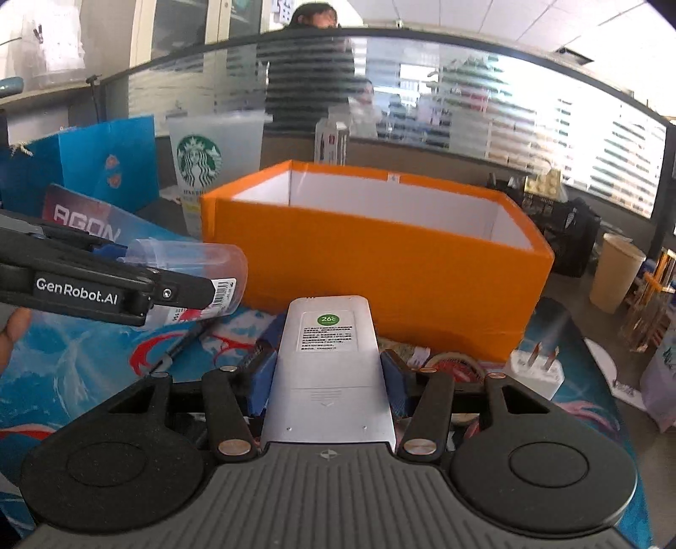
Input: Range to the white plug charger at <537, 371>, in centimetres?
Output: 15.3 cm
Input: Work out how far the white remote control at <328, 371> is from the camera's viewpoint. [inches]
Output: 4.8 in
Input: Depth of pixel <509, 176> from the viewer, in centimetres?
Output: 45.0 cm
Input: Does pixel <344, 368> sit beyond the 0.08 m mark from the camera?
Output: yes
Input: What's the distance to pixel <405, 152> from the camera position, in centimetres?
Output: 50.8 cm
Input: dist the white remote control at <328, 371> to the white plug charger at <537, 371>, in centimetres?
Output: 13.2 cm
